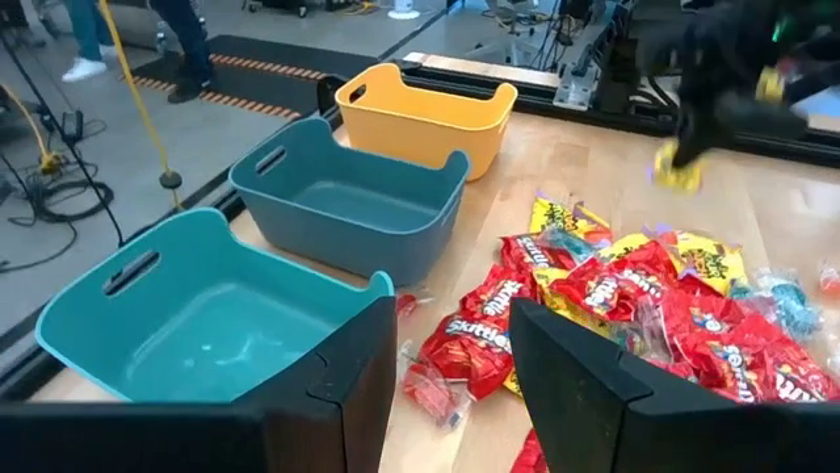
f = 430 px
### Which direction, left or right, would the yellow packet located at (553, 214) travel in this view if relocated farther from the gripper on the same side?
Right

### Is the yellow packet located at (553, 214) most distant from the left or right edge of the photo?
Left

